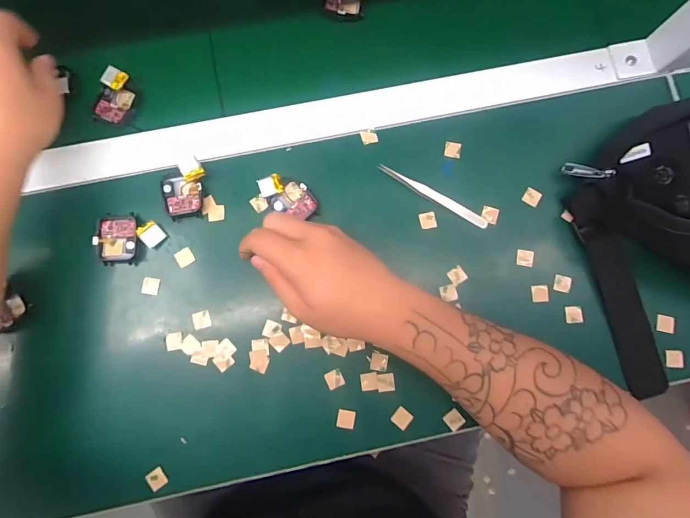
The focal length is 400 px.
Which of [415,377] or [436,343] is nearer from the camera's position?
[436,343]

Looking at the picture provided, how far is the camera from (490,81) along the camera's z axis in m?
0.406

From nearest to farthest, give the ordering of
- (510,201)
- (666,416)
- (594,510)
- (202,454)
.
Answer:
(594,510), (202,454), (510,201), (666,416)

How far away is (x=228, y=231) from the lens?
1.241ft

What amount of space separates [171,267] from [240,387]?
0.426 ft

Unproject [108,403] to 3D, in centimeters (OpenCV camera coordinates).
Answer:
(-22.3, 13.6, 37.2)

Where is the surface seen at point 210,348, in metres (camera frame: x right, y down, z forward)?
(-0.125, 0.083, 0.365)

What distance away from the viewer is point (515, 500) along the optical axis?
1.006 metres

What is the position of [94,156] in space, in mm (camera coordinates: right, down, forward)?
(-238, -97, 377)

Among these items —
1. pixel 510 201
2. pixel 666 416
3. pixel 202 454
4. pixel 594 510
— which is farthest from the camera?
pixel 666 416

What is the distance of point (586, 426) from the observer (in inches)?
11.43

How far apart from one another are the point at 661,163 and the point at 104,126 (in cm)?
51.0

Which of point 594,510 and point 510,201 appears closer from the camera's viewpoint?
point 594,510

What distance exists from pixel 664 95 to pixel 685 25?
6.5cm

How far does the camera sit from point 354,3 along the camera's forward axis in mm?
414

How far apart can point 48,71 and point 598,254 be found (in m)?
0.530

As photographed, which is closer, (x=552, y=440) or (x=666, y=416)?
(x=552, y=440)

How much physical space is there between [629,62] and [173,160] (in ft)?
1.552

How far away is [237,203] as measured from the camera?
1.252 ft

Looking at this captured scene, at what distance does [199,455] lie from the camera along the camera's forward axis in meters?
0.352

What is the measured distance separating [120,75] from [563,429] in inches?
19.46

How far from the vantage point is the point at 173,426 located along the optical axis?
35.8 cm

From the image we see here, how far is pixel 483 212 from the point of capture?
1.273 feet
